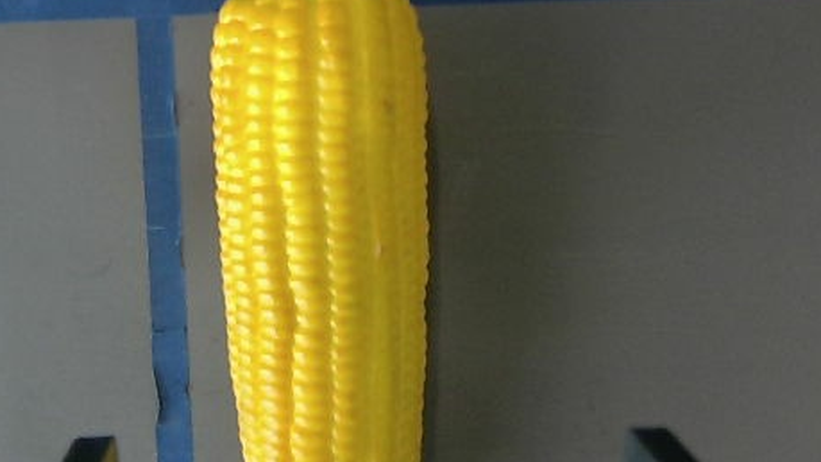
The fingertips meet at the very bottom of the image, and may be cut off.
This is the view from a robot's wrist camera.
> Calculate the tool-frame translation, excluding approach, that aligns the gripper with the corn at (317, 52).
left 0.9 cm and up 7.7 cm
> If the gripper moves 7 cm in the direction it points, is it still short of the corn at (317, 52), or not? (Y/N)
N
